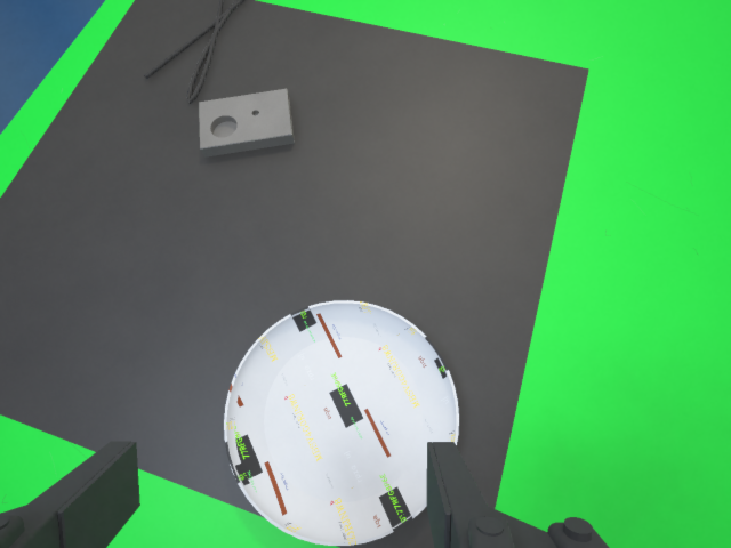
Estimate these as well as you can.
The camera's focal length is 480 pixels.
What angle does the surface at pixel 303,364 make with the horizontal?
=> 0 deg
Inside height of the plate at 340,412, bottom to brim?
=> 1.5cm
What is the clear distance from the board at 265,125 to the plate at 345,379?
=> 13.2cm
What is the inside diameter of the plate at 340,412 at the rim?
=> 12.7cm
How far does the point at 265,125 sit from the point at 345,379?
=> 19.2cm
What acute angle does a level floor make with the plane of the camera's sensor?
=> 22 deg
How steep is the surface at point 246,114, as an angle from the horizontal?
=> 1 deg
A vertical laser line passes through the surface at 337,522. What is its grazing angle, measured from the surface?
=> 60 deg
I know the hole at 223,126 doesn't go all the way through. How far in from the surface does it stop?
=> 0.7cm
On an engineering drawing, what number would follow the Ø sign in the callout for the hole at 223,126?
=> 2.0cm
